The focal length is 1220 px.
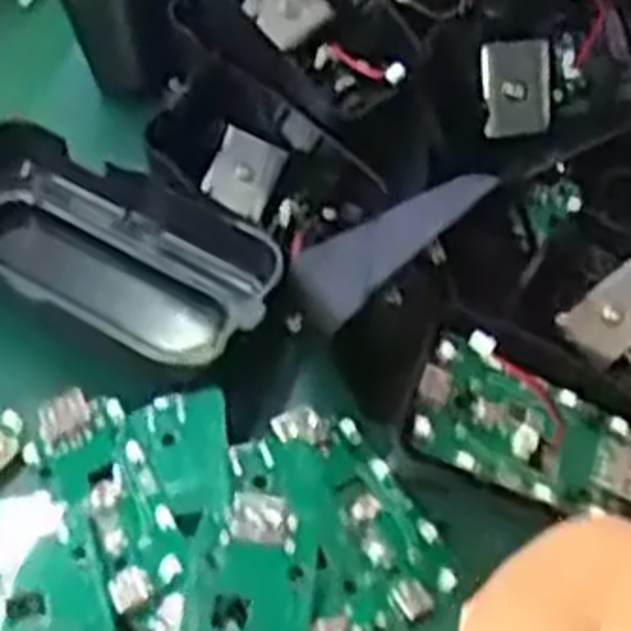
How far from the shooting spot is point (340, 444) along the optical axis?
330 millimetres

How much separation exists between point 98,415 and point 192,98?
0.327 ft

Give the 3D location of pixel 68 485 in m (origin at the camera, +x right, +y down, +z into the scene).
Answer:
(-0.063, 0.044, 0.316)

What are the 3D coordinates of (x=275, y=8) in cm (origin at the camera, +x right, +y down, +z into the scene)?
(-1.2, -9.3, 36.8)

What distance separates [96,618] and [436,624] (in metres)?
0.082

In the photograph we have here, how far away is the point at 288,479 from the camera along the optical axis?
0.317 metres

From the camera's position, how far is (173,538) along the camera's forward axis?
0.300 meters

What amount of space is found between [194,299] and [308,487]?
74mm

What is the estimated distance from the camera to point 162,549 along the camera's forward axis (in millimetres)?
299

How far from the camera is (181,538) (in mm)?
299

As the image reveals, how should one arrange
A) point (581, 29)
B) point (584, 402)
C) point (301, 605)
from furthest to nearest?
point (581, 29), point (584, 402), point (301, 605)

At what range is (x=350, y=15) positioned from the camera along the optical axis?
0.385 metres

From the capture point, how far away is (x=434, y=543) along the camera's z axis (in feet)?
1.024

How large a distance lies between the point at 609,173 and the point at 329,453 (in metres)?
0.117

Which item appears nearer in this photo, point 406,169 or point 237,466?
point 237,466

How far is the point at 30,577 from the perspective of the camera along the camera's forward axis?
29.8 centimetres

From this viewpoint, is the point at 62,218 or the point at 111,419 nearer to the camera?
the point at 111,419

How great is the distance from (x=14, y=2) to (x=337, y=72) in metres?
0.160

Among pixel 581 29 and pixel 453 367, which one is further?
pixel 581 29

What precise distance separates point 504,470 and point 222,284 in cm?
10.3

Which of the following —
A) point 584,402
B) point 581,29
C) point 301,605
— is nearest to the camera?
point 301,605

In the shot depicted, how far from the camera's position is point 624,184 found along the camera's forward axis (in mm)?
356

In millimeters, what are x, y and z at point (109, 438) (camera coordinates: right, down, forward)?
(-54, 32, 321)
